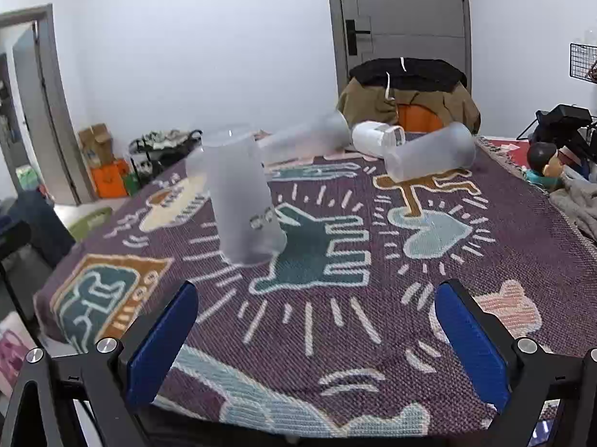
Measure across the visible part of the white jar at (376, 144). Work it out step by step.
Physical size ≈ 6.8 cm
Edge pixels: (375, 157), (380, 123)
Apparent size = √((380 - 375)² + (157 - 123)²) = 34 px
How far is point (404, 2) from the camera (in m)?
1.473
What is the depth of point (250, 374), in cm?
21.3
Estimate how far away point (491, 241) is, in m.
0.317
